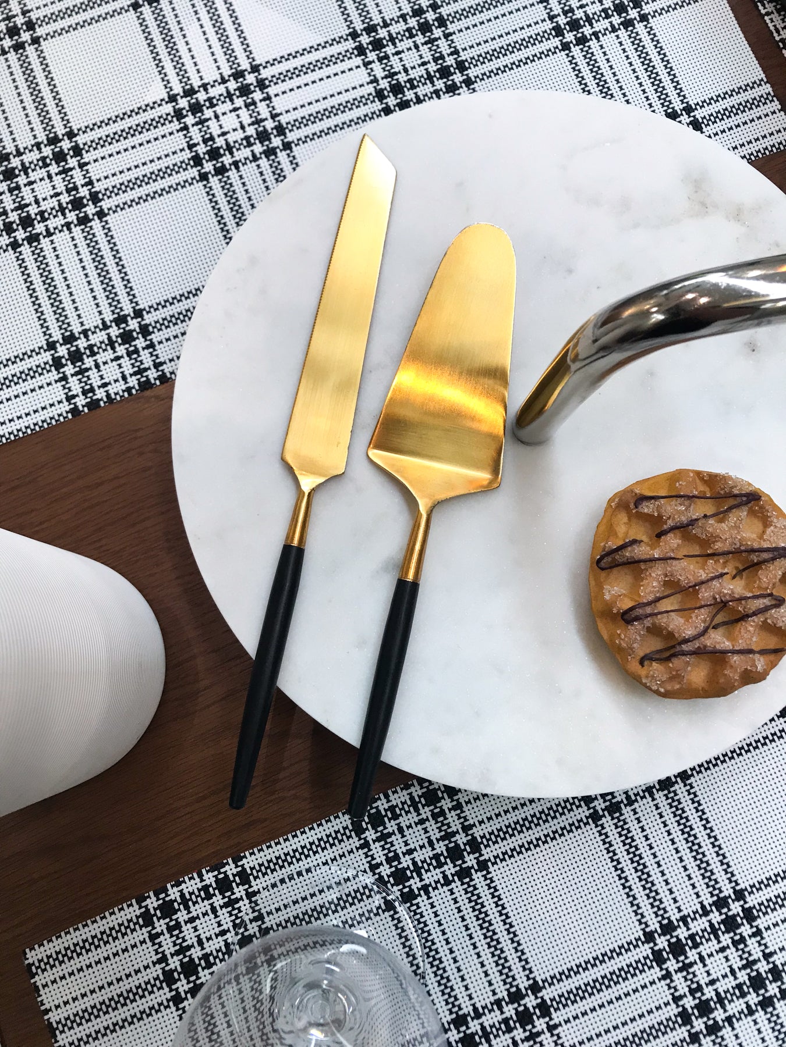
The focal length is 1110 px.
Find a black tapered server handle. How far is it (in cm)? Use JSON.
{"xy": [265, 671], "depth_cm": 47.7}
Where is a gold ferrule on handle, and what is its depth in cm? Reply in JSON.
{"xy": [416, 549], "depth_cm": 48.2}
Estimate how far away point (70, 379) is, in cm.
61.0
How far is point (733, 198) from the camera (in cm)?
50.6
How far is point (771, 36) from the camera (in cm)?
63.4
